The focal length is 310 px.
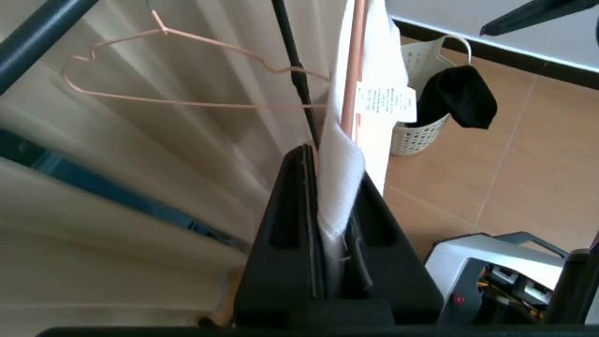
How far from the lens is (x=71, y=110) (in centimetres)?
48.6

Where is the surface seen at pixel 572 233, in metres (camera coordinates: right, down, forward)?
(1.031, 0.239, 1.126)

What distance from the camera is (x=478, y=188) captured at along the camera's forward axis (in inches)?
50.26

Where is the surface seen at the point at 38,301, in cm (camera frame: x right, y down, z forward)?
(-49.1, 25.2, 57.4)

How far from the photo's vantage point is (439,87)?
109.8 cm

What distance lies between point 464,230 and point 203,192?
40.31 inches

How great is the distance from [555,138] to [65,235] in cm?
173.6

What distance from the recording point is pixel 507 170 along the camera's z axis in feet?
4.19

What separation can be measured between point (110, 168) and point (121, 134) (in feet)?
0.23

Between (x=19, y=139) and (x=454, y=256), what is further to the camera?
(x=454, y=256)

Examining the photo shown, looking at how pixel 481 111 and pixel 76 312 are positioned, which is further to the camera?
pixel 481 111

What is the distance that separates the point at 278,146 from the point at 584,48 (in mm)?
1363

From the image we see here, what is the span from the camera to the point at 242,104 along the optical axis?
2.901ft

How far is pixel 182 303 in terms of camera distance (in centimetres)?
103.3

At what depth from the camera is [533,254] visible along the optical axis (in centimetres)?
89.1

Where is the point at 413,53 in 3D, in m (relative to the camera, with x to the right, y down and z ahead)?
(0.478, -0.476, 1.240)

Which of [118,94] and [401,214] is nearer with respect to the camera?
[118,94]

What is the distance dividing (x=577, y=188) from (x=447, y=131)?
20.77 inches

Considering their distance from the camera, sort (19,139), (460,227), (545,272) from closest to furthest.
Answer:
(19,139) < (545,272) < (460,227)

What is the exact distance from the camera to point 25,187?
0.48 m

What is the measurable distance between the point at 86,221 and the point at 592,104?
6.198ft

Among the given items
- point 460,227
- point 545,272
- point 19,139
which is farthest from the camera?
point 460,227

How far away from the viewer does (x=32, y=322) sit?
58.2 centimetres
